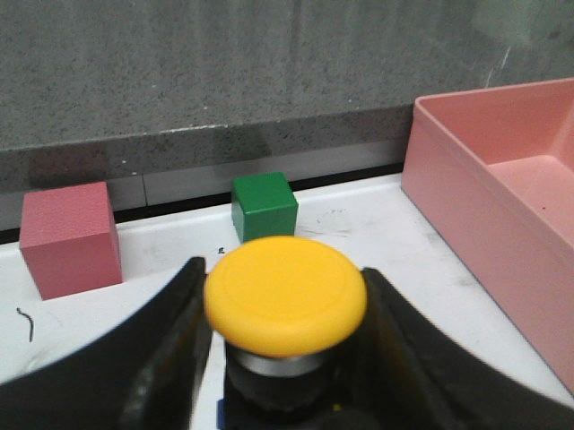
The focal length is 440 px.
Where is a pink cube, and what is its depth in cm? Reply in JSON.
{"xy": [68, 233], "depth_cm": 31.9}
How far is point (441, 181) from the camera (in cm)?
40.7
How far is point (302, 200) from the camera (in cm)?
45.7
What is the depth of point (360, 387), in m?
0.101
